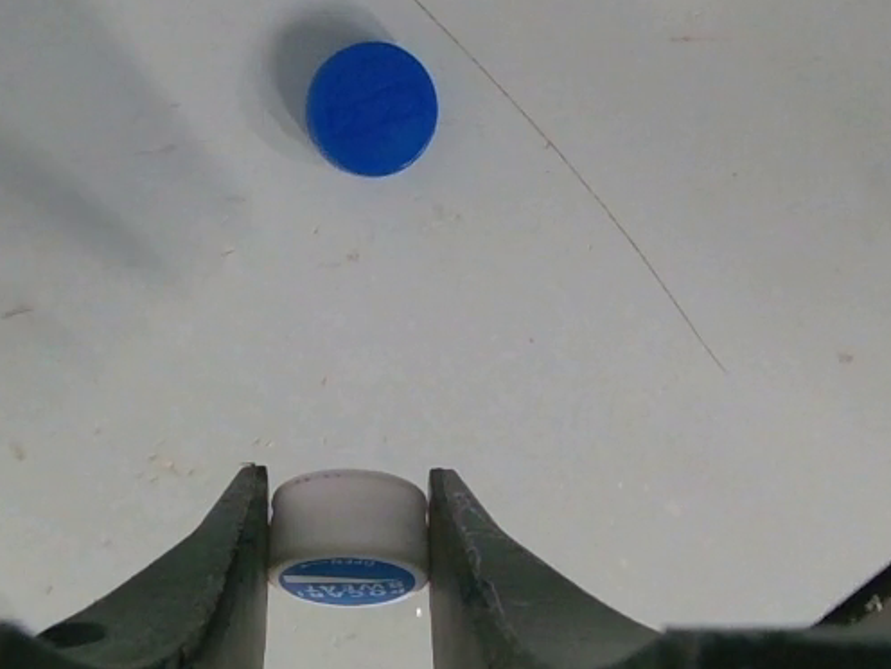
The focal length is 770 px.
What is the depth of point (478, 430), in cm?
21.5
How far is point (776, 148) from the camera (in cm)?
19.9
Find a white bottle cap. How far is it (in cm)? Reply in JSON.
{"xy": [351, 513], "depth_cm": 12.8}
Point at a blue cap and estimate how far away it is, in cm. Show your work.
Position in the image: (372, 101)
Endpoints: (371, 42), (371, 175)
Span in the image = 175 - 42 = 133 px
Actual span ~ 2.9 cm
Distance from the camera = focal length * actual span / span in the image = 770 * 2.9 / 133 = 16.8 cm
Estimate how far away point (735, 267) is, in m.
0.21
